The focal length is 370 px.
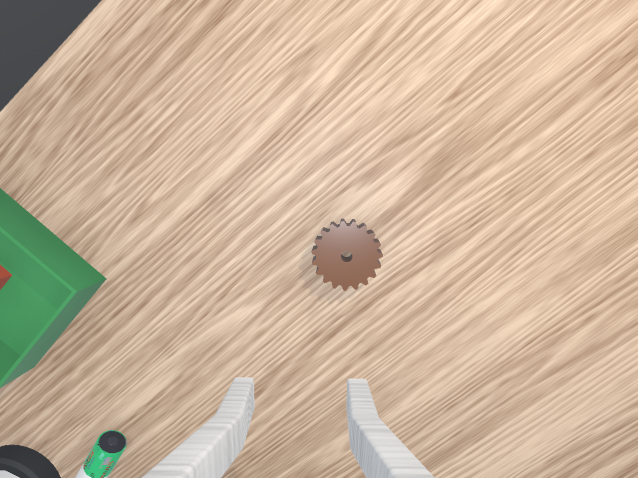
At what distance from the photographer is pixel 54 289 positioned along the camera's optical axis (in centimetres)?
33.2

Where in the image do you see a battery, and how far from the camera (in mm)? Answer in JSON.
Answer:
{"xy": [104, 455], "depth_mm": 330}

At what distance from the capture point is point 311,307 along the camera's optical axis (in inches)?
12.72

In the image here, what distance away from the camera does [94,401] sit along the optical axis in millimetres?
351

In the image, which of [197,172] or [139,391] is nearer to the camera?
[197,172]

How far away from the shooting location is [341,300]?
32.0cm

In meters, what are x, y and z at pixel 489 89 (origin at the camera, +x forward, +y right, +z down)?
(0.286, 0.131, -0.115)

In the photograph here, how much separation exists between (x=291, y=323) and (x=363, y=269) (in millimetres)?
84

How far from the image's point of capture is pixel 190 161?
30.9 centimetres

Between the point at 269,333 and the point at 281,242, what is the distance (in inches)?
3.24

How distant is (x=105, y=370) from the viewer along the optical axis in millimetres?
345

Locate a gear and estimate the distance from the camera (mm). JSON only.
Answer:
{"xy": [346, 266], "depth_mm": 295}

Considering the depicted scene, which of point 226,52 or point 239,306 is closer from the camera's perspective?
point 226,52

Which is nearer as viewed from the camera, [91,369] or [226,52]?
[226,52]

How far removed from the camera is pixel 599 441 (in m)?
0.33

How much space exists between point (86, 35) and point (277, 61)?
15.5 centimetres

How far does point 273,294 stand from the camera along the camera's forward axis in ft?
1.06

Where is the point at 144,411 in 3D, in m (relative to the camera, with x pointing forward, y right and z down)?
(0.350, -0.164, 0.162)

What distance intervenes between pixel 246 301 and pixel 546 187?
0.862 ft
